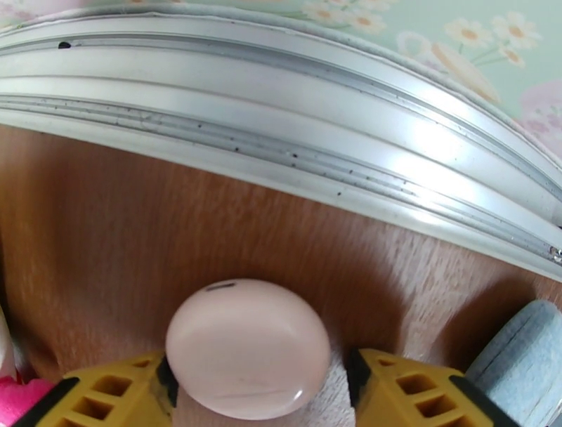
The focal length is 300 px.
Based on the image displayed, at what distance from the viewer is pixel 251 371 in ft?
0.232

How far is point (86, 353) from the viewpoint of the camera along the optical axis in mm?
104

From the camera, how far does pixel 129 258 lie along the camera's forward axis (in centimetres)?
9.0

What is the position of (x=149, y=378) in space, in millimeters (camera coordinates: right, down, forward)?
(-33, 45, 66)

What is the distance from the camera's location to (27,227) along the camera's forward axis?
3.64 inches

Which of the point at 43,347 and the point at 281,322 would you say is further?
the point at 43,347

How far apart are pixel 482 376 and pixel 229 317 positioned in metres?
0.089

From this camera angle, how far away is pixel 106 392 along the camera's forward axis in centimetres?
6.2

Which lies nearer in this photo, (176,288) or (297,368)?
(297,368)

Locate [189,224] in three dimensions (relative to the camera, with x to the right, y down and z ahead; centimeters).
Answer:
(-2.4, 0.3, 8.6)

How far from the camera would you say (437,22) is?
6.9 cm

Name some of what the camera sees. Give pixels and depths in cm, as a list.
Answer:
- round pink case (248, 344): 7.0 cm

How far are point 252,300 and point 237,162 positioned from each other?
0.038 meters

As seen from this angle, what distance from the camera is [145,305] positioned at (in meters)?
0.094

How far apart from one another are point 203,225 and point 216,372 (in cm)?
4.3

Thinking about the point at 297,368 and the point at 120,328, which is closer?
the point at 297,368

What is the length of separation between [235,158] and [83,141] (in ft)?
0.177

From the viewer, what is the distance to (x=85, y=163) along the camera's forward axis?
0.276ft
